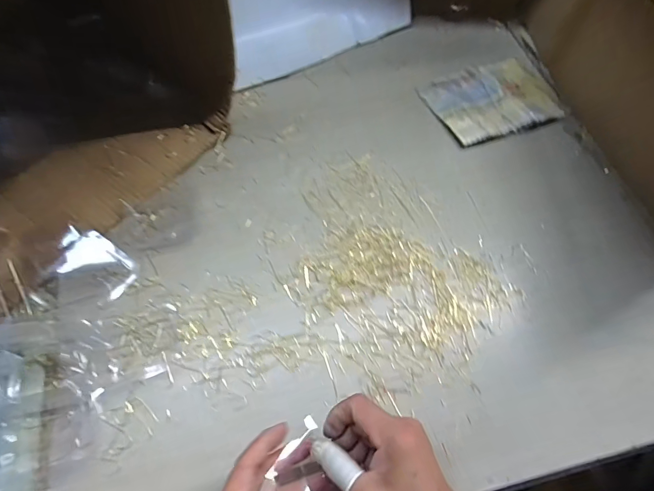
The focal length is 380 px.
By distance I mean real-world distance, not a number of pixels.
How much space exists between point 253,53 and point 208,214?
0.304 m

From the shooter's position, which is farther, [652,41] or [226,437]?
[652,41]

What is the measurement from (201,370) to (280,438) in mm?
137

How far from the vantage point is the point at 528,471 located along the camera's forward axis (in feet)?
1.164

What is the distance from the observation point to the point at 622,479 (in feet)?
2.940

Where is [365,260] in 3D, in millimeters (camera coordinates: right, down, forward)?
(46, 18, 447)

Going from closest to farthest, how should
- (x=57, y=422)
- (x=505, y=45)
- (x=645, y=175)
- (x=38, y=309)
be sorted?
(x=57, y=422)
(x=38, y=309)
(x=645, y=175)
(x=505, y=45)

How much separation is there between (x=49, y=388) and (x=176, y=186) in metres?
0.260

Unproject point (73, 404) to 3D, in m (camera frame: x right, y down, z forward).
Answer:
(-0.242, 0.152, 0.356)

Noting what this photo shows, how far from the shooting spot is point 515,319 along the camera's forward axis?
0.430m

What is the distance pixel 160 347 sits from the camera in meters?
0.390

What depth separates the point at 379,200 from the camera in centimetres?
49.4

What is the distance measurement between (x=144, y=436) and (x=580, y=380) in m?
0.452

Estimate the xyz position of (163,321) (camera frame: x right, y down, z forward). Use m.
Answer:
(-0.175, 0.082, 0.403)

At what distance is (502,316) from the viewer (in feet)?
1.397

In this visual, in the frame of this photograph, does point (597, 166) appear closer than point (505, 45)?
Yes

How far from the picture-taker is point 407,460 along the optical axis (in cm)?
24.8

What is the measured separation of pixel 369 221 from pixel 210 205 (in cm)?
20.1

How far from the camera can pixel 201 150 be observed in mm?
518

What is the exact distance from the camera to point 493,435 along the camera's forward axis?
369mm

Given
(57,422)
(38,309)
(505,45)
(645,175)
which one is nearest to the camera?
(57,422)

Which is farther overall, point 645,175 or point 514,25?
point 514,25

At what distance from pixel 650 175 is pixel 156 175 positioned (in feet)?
2.067
